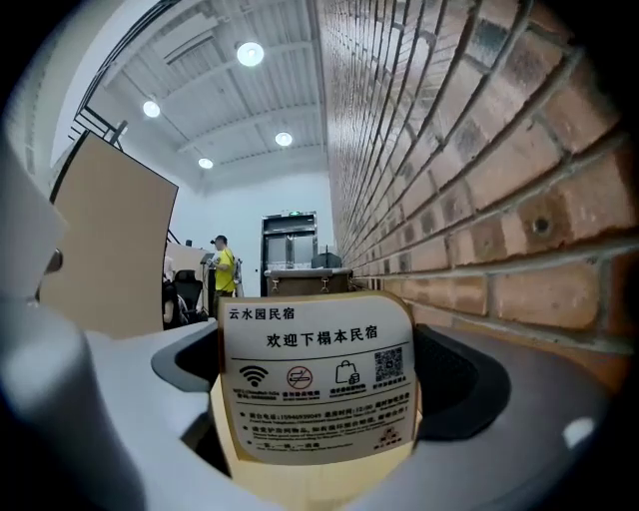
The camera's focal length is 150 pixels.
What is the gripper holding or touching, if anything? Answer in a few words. A sign with Chinese text
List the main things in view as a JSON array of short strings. ["sign with Chinese text", "brick wall", "person in a yellow top", "ceiling lights", "large tan panel", "doorway", "gripper jaws"]
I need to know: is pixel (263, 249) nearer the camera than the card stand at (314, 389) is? no
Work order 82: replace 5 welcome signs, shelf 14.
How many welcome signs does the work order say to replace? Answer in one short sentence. The work order says to replace 5 welcome signs.
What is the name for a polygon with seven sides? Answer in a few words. A heptagon
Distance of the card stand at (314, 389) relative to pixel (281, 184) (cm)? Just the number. 530.3
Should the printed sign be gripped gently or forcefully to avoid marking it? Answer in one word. Gently
